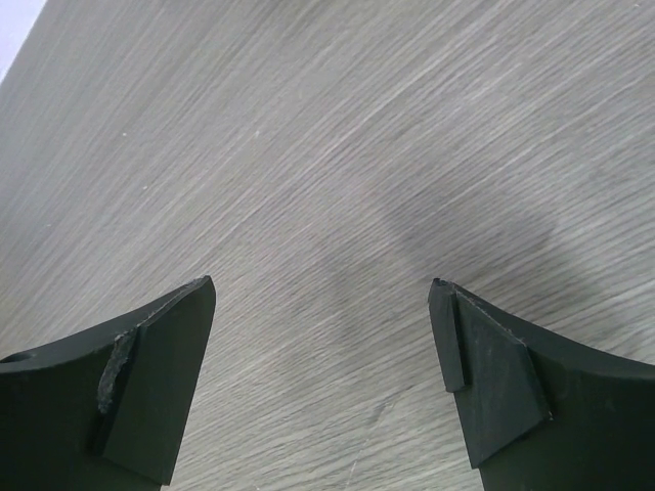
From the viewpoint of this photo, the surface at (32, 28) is 489 millimeters away.
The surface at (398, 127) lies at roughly 205 millimeters from the camera.
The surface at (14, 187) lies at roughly 473 millimeters from the camera.
